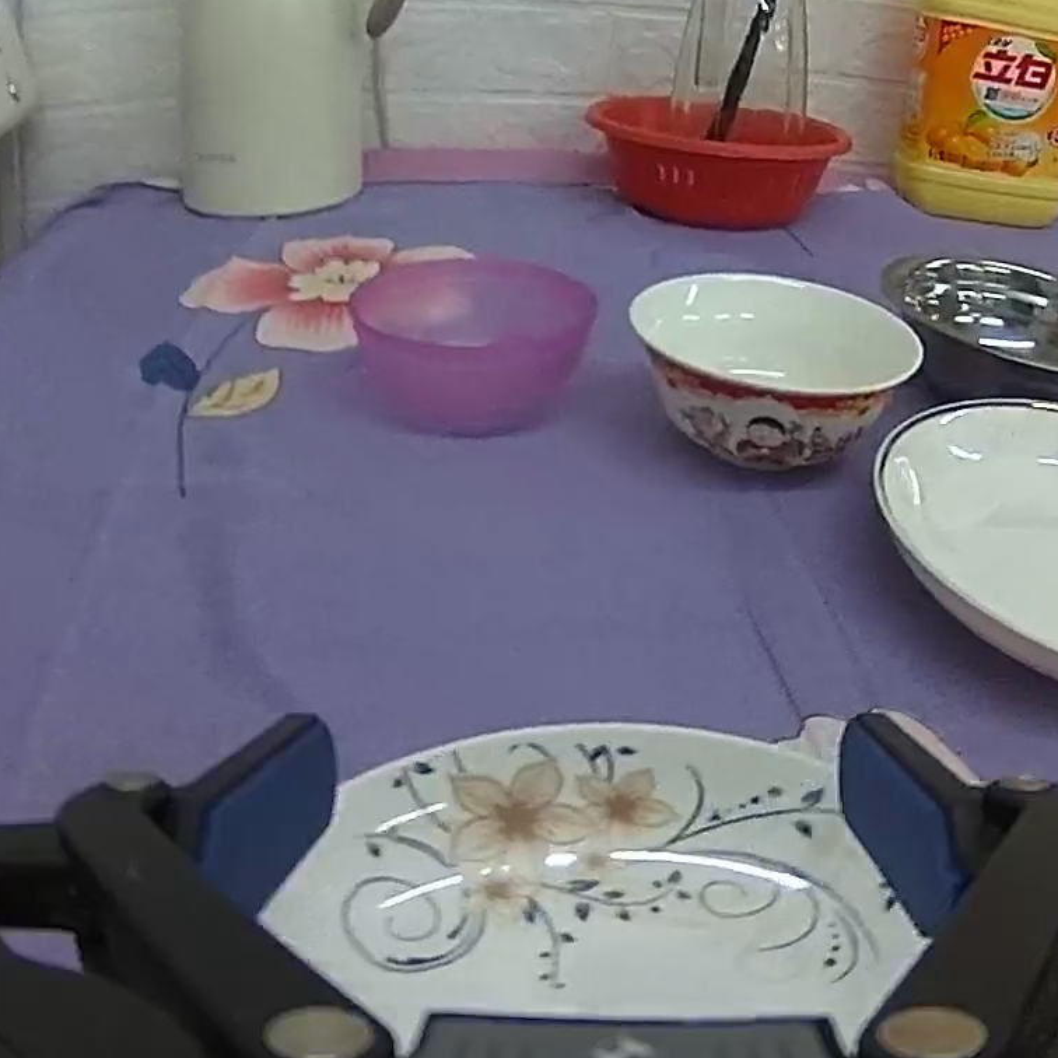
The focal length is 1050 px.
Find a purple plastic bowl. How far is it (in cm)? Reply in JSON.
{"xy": [462, 347], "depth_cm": 37.7}
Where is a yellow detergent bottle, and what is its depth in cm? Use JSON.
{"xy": [1006, 37], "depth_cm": 70.8}
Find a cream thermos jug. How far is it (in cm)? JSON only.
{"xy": [284, 18], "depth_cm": 59.5}
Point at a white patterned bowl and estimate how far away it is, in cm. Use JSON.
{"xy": [750, 398], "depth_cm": 35.8}
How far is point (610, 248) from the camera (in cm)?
62.1
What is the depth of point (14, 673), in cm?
26.5
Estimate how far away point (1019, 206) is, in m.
0.78
